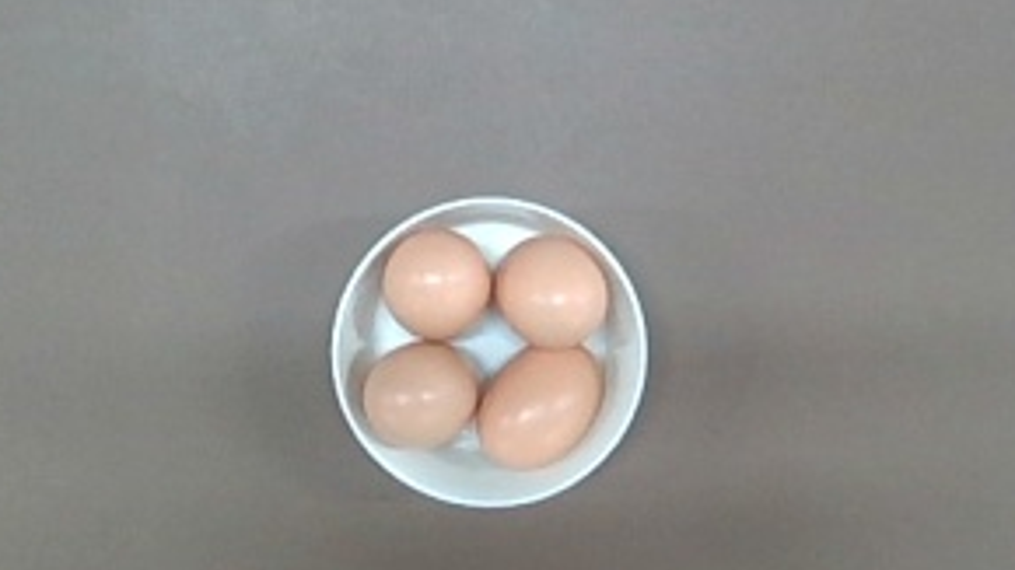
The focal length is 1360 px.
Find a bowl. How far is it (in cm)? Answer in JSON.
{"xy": [449, 473], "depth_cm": 52.6}
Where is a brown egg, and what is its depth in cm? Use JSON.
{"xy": [544, 403], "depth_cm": 51.5}
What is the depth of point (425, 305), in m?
0.505
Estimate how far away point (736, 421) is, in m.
0.566
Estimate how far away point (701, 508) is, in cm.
57.0
